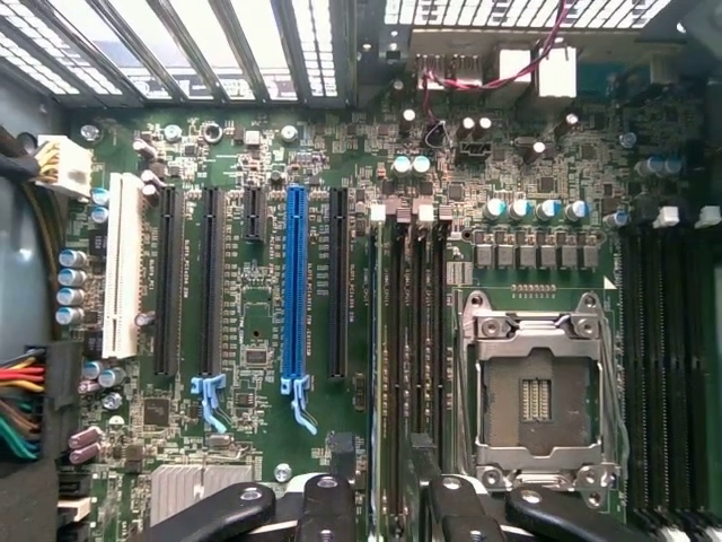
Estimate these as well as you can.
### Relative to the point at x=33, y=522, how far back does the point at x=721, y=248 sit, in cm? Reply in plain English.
That's about 4.5cm.

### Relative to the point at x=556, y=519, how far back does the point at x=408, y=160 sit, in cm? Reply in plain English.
That's about 13.2cm.

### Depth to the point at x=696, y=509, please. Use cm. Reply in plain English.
21.0cm or so.

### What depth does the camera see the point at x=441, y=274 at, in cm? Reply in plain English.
It's about 21.7cm away.

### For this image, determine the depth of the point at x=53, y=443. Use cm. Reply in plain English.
Roughly 19.4cm.

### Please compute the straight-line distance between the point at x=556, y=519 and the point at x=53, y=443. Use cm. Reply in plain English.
Somewhere around 20.5cm.

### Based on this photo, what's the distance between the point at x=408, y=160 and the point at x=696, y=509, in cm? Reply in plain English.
Best guess: 21.7cm.

